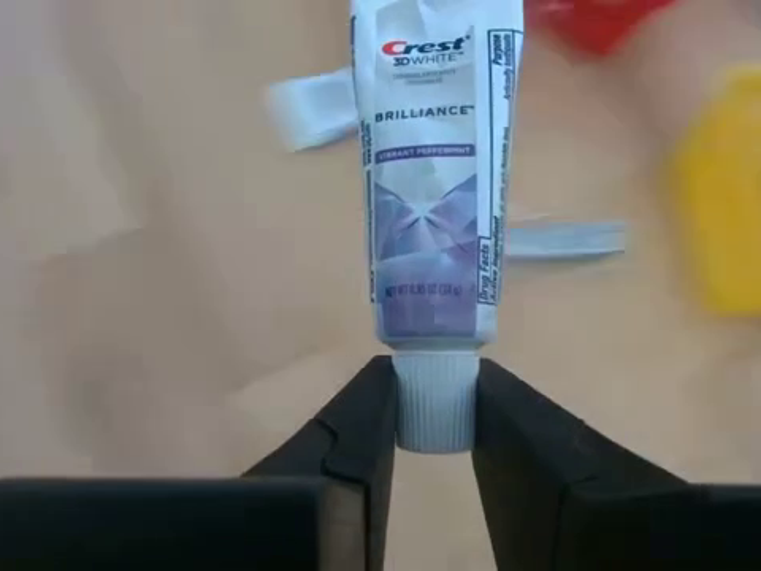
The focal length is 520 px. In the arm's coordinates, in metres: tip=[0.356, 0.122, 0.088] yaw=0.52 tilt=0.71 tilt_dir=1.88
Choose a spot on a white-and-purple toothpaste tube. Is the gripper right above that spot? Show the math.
White-and-purple toothpaste tube: at (430, 175)
Where the gripper would land: (441, 374)
Error right in the image ≈ -0.010 m
Error up in the image ≈ 0.029 m
Image right, in the arm's axes = (cos(yaw), sin(yaw)) = (cos(0.52), sin(0.52)) = (0.868, 0.497)
Image up, in the arm's axes = (-sin(yaw), cos(yaw)) = (-0.497, 0.868)
Move = error right * image right + error up * image up = -0.010 * (0.868, 0.497) + 0.029 * (-0.497, 0.868) = (-0.023, 0.020) m
New position = tip + move = (0.356, 0.122) + (-0.023, 0.020) = (0.333, 0.142) m
Length of the move = sqrt((-0.023)^2 + 0.020^2) = 0.030 m
Lined up (within 0.02 m)? 0.030 >= 0.02, so no
